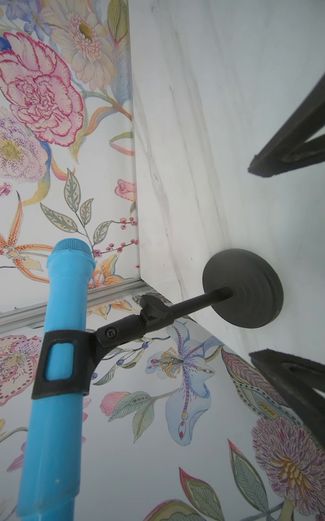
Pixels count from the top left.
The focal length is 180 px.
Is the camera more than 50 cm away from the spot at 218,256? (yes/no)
no

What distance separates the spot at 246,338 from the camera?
around 27.1 cm

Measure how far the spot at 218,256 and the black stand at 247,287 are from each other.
around 5.8 cm

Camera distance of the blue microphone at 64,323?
around 15.9 cm

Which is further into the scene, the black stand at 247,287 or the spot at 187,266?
the spot at 187,266

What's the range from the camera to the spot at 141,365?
around 34.6 cm

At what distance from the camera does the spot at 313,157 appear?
around 8.1 cm

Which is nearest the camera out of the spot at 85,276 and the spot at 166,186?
the spot at 85,276

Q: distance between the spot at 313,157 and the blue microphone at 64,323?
around 18.9 cm

